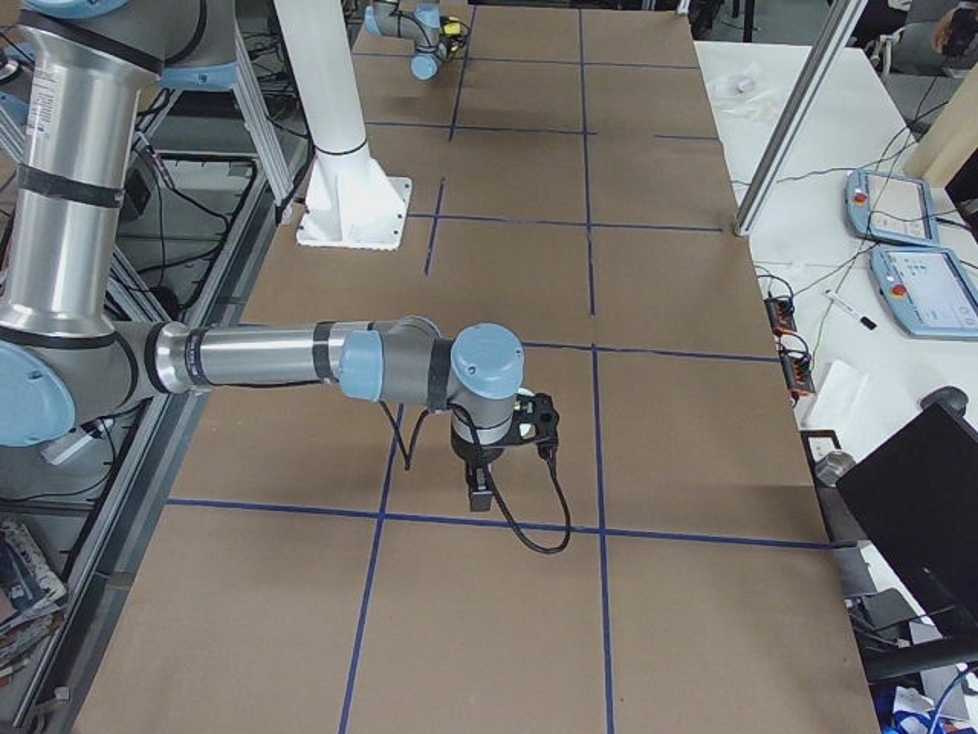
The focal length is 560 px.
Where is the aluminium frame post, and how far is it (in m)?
(839, 28), 1.016 m
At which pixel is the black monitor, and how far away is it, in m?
(919, 493), 0.821 m
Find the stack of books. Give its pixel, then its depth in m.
(32, 594), 1.525 m
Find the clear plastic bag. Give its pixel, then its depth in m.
(746, 95), 1.952 m
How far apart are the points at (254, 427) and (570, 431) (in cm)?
63.0
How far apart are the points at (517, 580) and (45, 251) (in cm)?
79.5
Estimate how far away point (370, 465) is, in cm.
108.1
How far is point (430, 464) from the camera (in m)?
1.081
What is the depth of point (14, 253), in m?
0.563
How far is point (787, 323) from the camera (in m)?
1.378
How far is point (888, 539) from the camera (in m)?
0.908
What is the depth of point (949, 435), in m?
0.755
